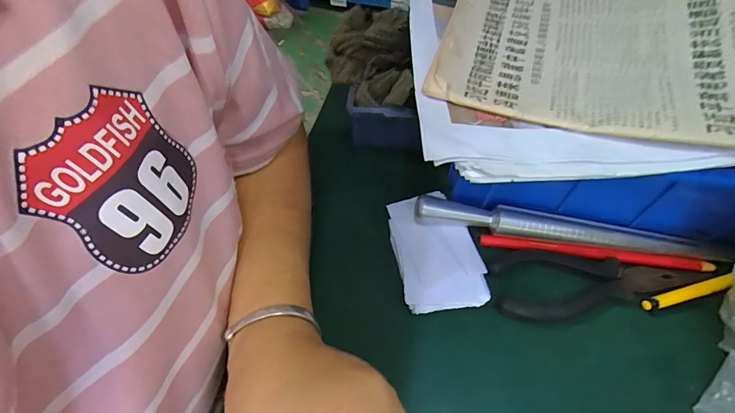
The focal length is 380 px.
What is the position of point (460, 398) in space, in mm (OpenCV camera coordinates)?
(60, 123, 243)

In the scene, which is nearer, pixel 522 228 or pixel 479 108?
pixel 479 108

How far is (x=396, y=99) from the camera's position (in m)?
0.302

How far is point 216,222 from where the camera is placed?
19.0cm

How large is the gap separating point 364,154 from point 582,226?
0.188m

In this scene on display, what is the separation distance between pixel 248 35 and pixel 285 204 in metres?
0.103

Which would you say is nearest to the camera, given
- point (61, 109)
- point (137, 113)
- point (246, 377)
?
point (61, 109)

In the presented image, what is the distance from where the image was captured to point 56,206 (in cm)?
12.7

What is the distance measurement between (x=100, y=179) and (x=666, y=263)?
0.354 meters

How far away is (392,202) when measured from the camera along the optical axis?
313mm

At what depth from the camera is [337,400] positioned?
15.0 centimetres

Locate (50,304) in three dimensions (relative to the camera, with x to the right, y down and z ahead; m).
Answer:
(-0.115, 0.036, 0.135)

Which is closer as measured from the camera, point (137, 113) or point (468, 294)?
point (137, 113)

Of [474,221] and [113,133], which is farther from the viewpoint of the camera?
[474,221]

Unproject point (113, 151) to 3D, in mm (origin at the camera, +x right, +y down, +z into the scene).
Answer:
(-90, -20, 132)

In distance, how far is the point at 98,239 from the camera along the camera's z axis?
5.38 inches

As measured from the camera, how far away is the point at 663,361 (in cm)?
25.0

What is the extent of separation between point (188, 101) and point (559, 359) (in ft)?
0.877

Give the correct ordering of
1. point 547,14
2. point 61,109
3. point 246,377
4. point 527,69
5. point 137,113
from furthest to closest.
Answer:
point 547,14 → point 527,69 → point 246,377 → point 137,113 → point 61,109

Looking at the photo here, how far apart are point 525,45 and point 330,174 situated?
18.7 cm

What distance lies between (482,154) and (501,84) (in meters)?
0.071

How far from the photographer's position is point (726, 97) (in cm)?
23.2

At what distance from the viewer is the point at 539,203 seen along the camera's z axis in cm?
29.0
